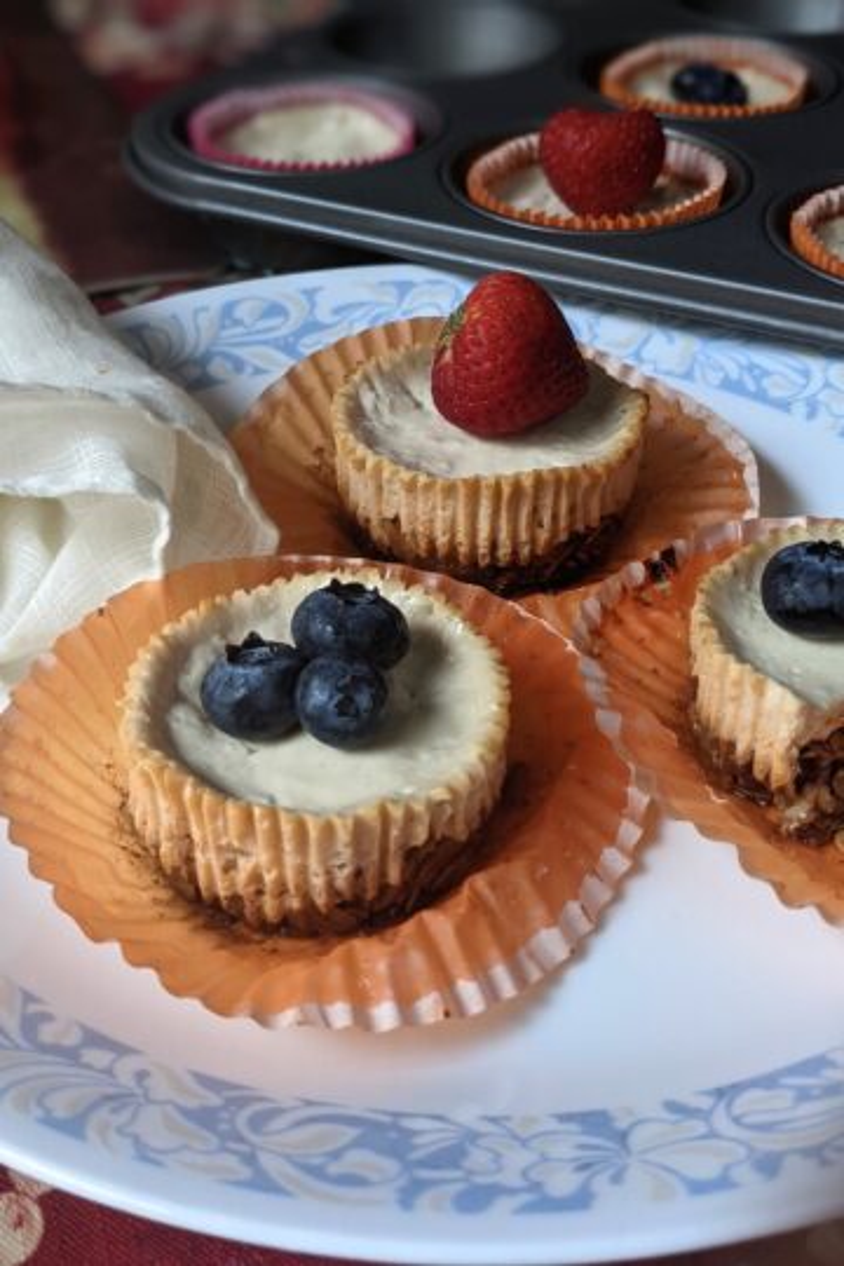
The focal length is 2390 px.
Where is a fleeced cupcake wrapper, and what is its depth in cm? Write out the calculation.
Pixel: (652, 519)
Endpoints: (235, 439), (756, 486)
Size in pixels = √((756 - 235)² + (486 - 439)²) = 523 px
True size ≈ 11.2 cm
Depth = focal length × true size / size in pixels = 2390 × 11.2 / 523 = 51.2 cm
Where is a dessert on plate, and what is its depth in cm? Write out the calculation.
Pixel: (317, 751)
Endpoints: (130, 793), (505, 704)
Size in pixels = √((505 - 130)² + (793 - 704)²) = 385 px
True size ≈ 6.5 cm
Depth = focal length × true size / size in pixels = 2390 × 6.5 / 385 = 40.4 cm
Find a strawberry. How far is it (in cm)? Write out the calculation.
Pixel: (507, 359)
Endpoints: (484, 434), (528, 277)
Size in pixels = √((528 - 484)² + (434 - 277)²) = 163 px
True size ≈ 3.2 cm
Depth = focal length × true size / size in pixels = 2390 × 3.2 / 163 = 46.9 cm
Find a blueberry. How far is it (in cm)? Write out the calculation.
Pixel: (350, 624)
Endpoints: (294, 613), (409, 636)
Size in pixels = √((409 - 294)² + (636 - 613)²) = 117 px
True size ≈ 2.0 cm
Depth = focal length × true size / size in pixels = 2390 × 2.0 / 117 = 40.9 cm
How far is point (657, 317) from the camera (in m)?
0.56
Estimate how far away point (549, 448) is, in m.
0.48
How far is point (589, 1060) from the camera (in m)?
0.39
